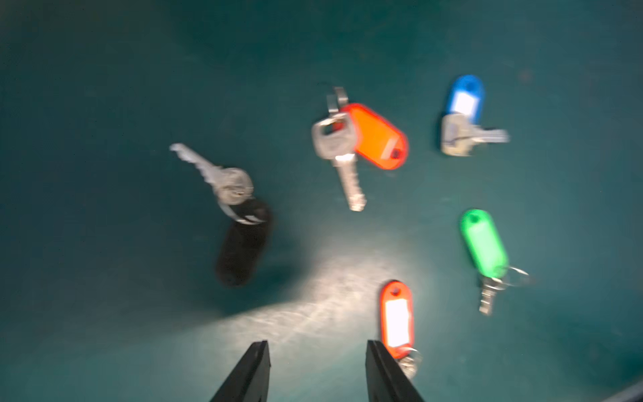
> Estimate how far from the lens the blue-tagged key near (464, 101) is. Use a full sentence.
From where the picture was taken, the blue-tagged key near (464, 101) is about 14.2 cm away.
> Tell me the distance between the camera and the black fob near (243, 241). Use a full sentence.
From the lens, the black fob near (243, 241) is about 12.4 cm away.
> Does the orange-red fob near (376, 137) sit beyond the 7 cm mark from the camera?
Yes
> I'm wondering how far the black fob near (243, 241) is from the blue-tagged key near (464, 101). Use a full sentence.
The 3D distance between the blue-tagged key near (464, 101) and the black fob near (243, 241) comes to 15.7 cm.
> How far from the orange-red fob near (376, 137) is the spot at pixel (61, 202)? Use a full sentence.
The distance separating the spot at pixel (61, 202) and the orange-red fob near (376, 137) is roughly 16.2 cm.
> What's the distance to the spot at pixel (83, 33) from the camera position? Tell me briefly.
The depth of the spot at pixel (83, 33) is 10.1 cm.
